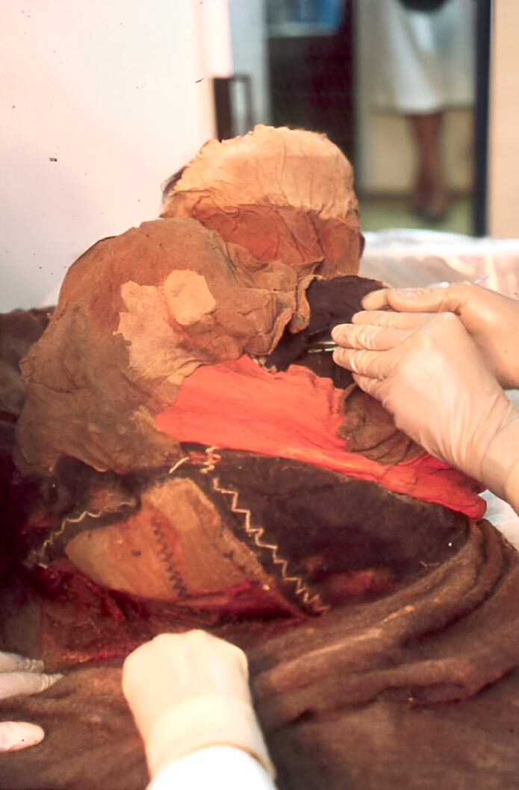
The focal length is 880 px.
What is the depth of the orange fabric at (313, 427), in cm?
96.0
